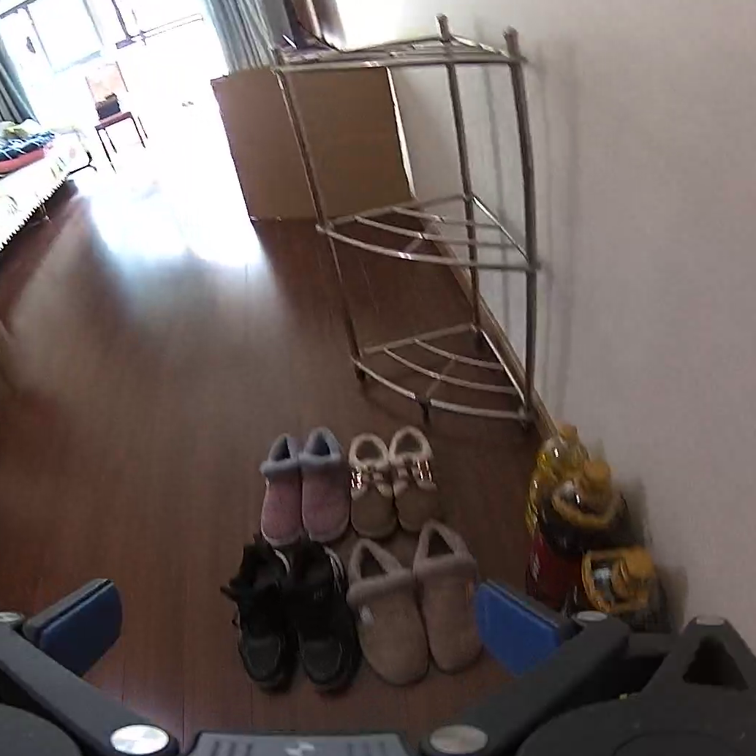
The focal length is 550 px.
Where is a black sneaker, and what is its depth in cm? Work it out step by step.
Location: (267, 645)
Edge pixels: (250, 544), (266, 689)
Size in the image = sqrt((266 - 250)^2 + (689 - 544)^2) = 146 px
Physical size ≈ 27.7 cm
Depth = focal length * physical size / size in the image = 550 * 27.7 / 146 = 104.3 cm
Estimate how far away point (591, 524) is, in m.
0.725
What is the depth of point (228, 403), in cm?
155.9
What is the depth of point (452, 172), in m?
1.342
